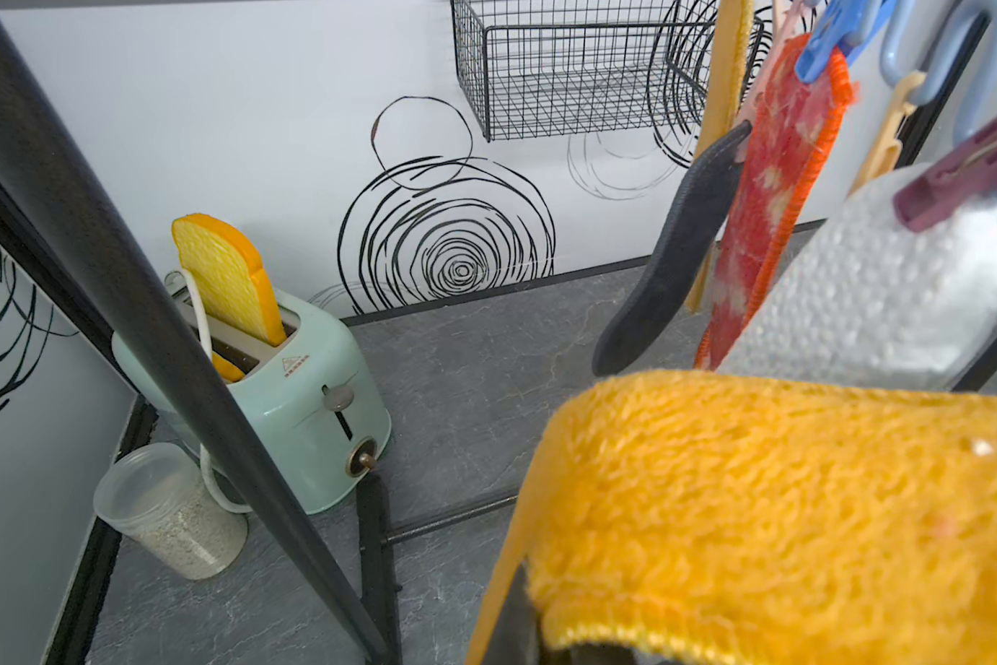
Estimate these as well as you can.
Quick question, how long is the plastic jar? ~0.133 m
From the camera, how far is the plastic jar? ~0.388 m
